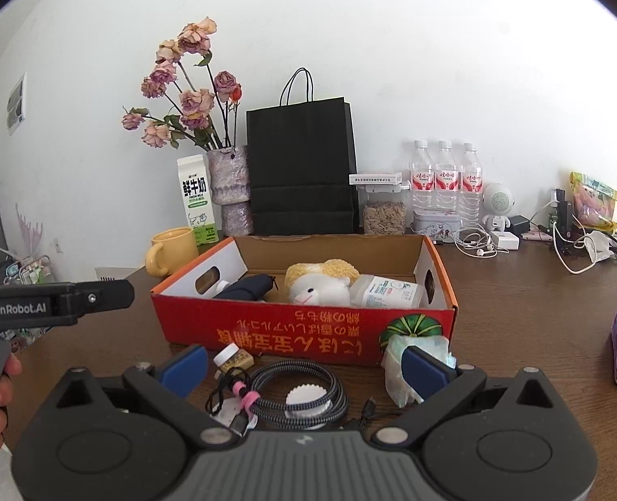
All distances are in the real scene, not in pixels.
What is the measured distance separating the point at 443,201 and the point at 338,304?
485 millimetres

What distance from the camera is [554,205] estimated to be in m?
0.57

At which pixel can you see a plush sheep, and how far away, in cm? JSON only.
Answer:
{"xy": [319, 286], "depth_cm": 31.4}

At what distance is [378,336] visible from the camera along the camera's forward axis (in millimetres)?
255

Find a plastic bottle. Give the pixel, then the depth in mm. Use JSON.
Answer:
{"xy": [386, 292], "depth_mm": 322}

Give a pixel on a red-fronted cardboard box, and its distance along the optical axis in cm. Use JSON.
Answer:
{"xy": [305, 337], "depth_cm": 27.4}

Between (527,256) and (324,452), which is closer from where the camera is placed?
(324,452)

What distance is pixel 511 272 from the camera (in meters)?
0.44

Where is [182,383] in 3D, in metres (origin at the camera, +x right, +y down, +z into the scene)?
(-0.047, 0.049, 0.097)

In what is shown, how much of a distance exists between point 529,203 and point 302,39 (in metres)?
0.73

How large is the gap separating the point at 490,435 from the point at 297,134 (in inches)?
26.82

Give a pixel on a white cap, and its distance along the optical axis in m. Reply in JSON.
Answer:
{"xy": [225, 353], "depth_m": 0.276}

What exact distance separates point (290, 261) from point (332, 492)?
46.4 centimetres

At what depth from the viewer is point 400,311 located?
0.24 metres

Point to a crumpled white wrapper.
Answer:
(398, 377)

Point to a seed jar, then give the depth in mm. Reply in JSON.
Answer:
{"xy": [384, 212], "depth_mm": 641}

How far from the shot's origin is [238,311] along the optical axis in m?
0.28

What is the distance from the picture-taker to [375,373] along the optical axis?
0.26 meters

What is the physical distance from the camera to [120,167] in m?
0.94

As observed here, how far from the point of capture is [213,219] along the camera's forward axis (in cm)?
73.9

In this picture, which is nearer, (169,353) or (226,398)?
(226,398)

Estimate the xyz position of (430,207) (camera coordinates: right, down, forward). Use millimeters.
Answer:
(288, -106, 663)

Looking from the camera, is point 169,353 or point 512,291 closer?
point 169,353
